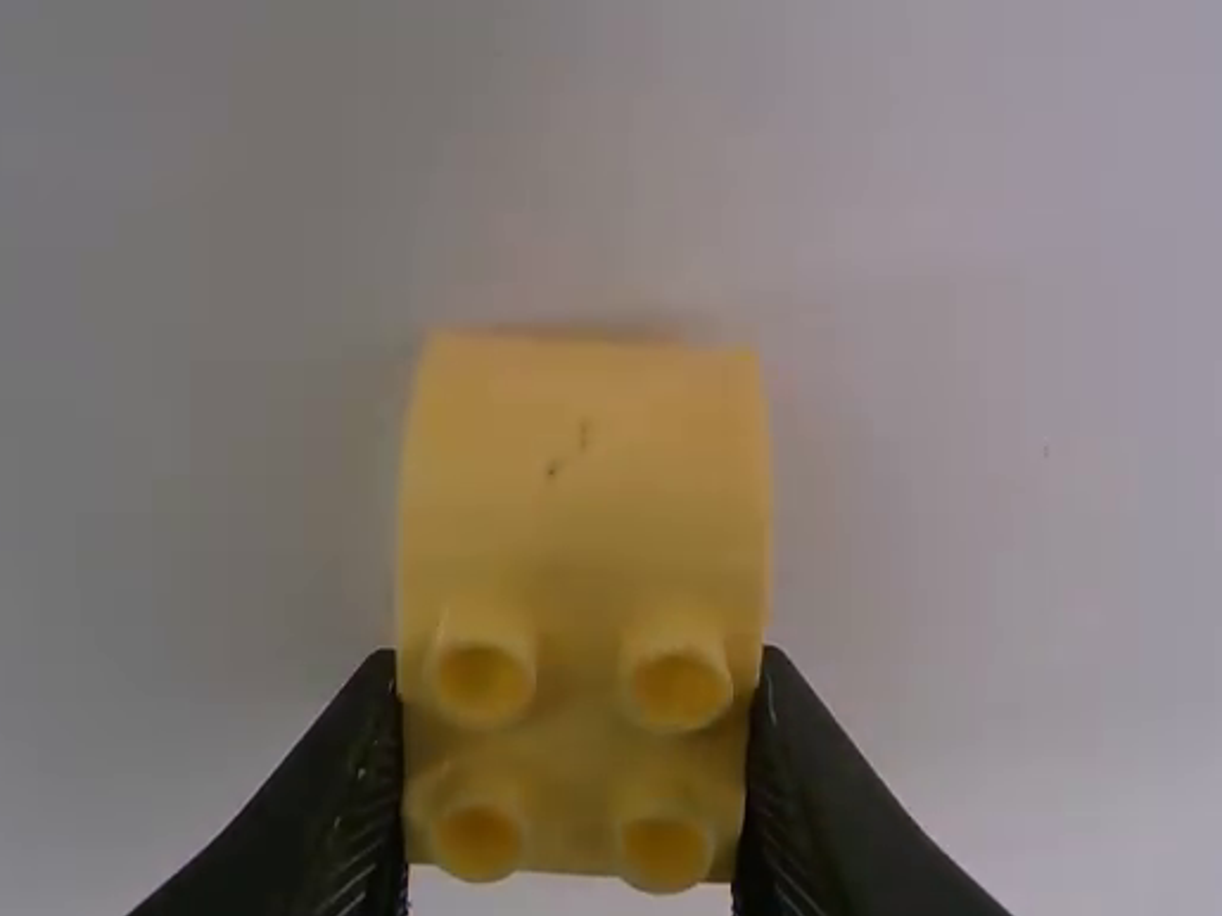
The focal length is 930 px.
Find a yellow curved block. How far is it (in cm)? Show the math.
Position in the image: (582, 587)
Endpoints: (567, 872), (595, 344)
Size in pixels = sqrt((595 - 567)^2 + (872 - 344)^2) = 529 px
Physical size ≈ 5.0 cm
Distance from the camera = focal length * physical size / size in pixels = 930 * 5.0 / 529 = 8.8 cm
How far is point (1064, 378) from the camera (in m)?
0.11
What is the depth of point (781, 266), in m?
0.10
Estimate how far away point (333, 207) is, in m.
0.09
